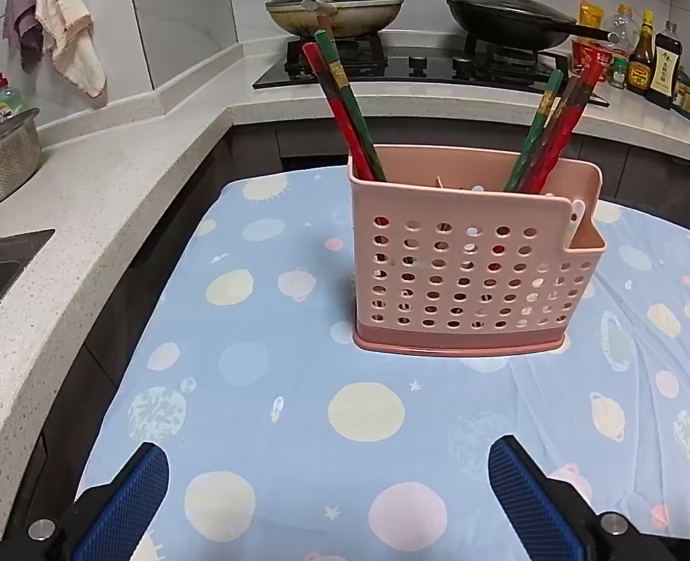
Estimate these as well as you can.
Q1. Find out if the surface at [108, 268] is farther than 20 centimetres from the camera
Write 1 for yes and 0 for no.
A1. 1

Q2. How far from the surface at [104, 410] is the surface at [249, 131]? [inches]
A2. 21.8 inches

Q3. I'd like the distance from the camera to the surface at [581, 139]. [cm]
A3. 66.5 centimetres

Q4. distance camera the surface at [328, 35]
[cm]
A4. 20.6 centimetres

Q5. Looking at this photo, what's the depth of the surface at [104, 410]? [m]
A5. 0.337 metres

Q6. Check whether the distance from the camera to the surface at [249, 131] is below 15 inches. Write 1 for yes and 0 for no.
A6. 0

